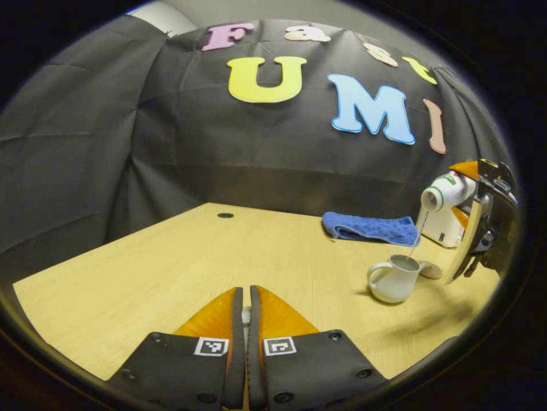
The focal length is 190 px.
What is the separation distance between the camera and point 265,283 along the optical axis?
0.274 meters

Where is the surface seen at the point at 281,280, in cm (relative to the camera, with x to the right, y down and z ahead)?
(1.7, 14.6, 28.8)

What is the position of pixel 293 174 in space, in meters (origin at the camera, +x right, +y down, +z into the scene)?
(0.080, -0.132, 0.683)

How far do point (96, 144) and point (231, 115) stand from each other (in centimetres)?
62.1

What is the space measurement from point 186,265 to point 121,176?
712 mm

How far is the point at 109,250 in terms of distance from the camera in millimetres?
267

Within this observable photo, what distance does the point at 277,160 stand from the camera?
0.678 m

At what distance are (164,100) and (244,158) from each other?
54.2 centimetres

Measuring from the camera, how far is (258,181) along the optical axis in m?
0.707

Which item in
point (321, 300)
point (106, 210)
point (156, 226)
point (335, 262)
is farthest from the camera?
point (106, 210)

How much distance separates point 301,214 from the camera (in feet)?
2.367

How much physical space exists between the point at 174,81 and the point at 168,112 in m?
0.213

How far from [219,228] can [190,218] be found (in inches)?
5.35

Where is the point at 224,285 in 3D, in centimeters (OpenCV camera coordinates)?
(-7.4, 14.7, 25.6)

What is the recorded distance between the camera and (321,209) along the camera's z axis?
697mm

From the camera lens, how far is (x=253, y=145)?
26.66 inches

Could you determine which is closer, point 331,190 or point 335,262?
point 335,262

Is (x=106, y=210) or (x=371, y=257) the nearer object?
(x=371, y=257)

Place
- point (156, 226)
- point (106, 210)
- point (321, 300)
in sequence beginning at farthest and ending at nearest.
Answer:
point (106, 210)
point (156, 226)
point (321, 300)

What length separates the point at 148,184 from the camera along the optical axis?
27.78 inches

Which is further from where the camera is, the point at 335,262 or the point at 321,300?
the point at 335,262

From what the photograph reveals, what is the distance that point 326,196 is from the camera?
68.1 centimetres

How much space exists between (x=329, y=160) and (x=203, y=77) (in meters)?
0.714
